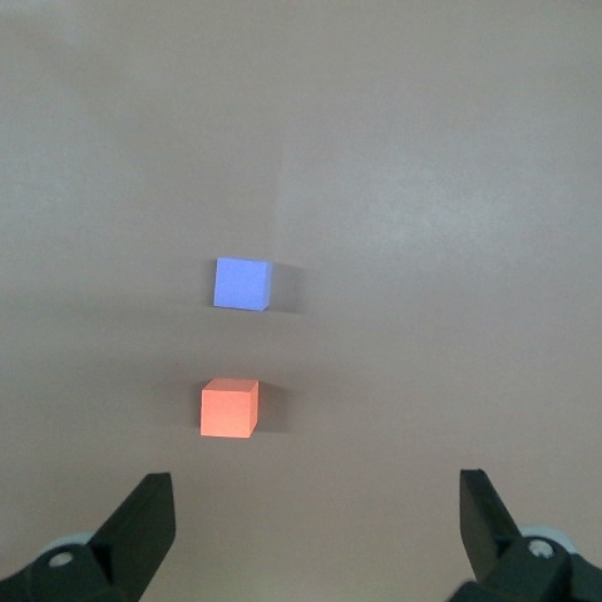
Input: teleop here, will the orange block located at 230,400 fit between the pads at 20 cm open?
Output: Yes.
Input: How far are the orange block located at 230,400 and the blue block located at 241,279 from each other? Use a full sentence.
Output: The segment joining the orange block located at 230,400 and the blue block located at 241,279 has a length of 15.6 cm.
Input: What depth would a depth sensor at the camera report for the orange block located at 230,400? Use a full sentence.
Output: From the viewpoint of this photo, the orange block located at 230,400 is 61.5 cm away.
